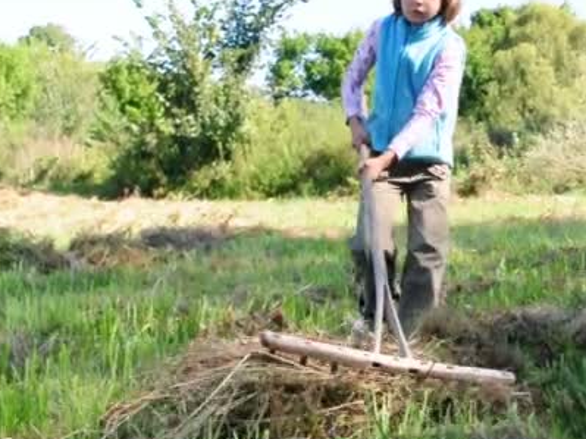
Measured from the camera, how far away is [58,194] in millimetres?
18509

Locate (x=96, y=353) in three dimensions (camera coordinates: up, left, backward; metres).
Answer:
(-0.46, 0.67, -3.42)

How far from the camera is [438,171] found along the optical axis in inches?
150

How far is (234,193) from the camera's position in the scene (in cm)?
1842

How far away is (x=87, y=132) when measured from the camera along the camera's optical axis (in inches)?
985

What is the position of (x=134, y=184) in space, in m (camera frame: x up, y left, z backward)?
(0.68, 3.04, -19.16)

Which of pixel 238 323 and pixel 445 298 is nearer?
pixel 238 323

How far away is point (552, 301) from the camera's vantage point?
4058mm

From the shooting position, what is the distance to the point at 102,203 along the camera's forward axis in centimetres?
1545

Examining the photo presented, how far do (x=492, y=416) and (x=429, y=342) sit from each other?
2.31ft

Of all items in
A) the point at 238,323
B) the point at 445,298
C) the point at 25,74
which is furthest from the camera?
the point at 25,74

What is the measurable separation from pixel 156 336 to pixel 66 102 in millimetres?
24243

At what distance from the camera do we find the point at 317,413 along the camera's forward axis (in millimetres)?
2502

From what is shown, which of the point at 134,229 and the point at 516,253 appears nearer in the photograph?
the point at 516,253

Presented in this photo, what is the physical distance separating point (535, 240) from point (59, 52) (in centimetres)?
2519

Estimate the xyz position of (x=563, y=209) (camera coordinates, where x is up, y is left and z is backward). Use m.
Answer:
(0.10, -2.75, -10.13)

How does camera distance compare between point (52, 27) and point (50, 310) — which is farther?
point (52, 27)

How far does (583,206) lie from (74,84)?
63.0 ft

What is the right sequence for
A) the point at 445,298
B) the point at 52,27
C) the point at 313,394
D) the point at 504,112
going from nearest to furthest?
1. the point at 313,394
2. the point at 445,298
3. the point at 504,112
4. the point at 52,27

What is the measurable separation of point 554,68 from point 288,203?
1064 inches

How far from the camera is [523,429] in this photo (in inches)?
87.9

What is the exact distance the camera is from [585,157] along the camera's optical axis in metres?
15.8

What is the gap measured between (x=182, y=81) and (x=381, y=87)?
15073mm
